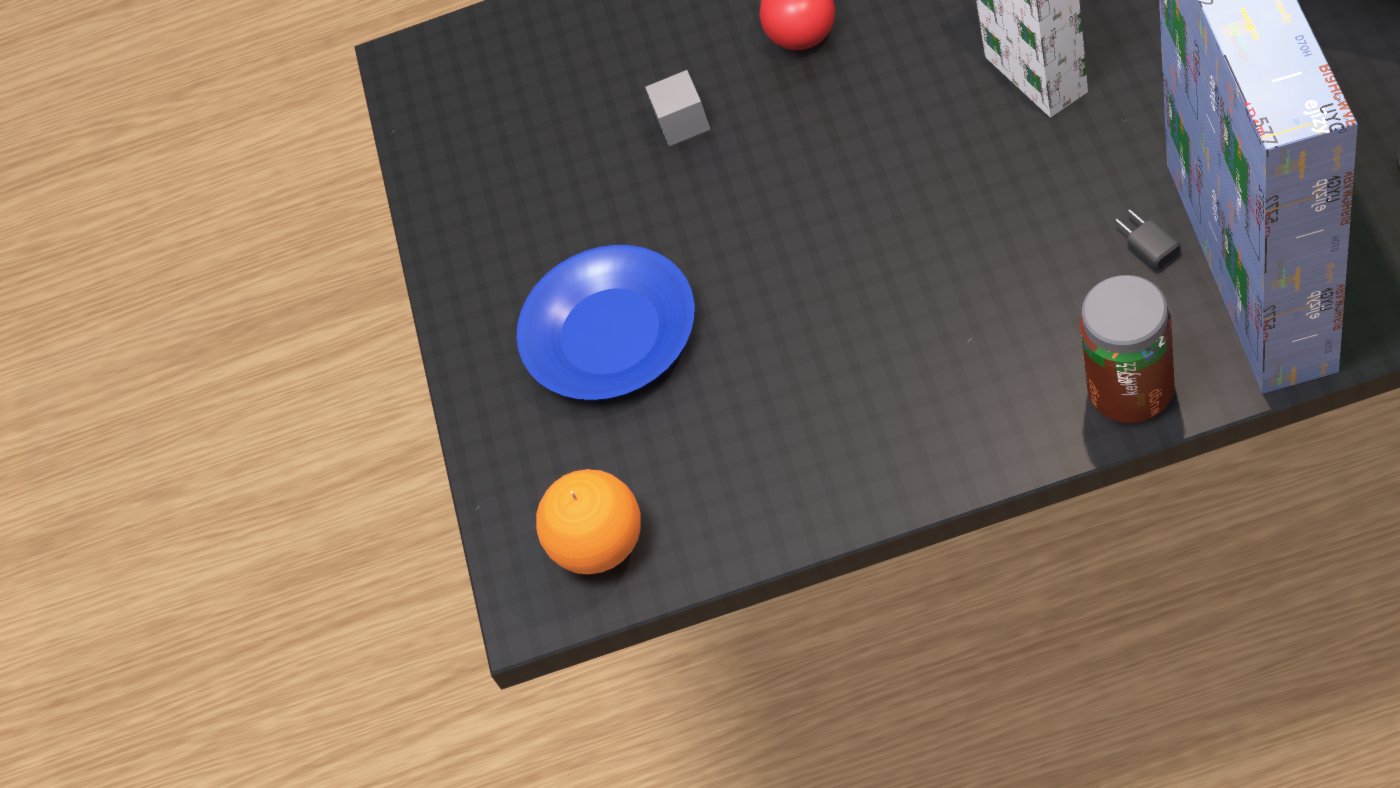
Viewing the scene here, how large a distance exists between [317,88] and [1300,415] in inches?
73.83

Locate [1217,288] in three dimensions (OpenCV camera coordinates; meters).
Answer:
(0.388, -0.079, 1.559)

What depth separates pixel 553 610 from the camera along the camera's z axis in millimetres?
1541

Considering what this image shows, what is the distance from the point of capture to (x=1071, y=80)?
1.654m

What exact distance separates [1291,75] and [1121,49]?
0.416 m

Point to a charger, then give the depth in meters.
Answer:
(1151, 241), 1.574 meters

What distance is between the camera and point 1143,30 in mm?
1699

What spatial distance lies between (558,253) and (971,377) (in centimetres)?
36.7

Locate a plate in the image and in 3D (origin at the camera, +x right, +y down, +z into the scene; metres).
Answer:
(605, 322), at (-0.075, -0.057, 1.660)

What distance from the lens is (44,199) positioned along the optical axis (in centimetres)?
303.8

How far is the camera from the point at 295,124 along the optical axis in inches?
118.34

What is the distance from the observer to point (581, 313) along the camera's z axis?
5.480 ft

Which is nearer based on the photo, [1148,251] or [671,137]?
[1148,251]

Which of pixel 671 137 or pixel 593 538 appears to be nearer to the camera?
pixel 593 538

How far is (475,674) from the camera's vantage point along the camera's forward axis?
248.0 cm

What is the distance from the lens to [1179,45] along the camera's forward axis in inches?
56.62

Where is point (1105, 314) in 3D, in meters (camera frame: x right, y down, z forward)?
(0.280, -0.055, 1.439)

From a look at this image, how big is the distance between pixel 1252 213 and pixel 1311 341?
0.479 ft

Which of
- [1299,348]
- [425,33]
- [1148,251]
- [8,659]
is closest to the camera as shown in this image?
[1299,348]
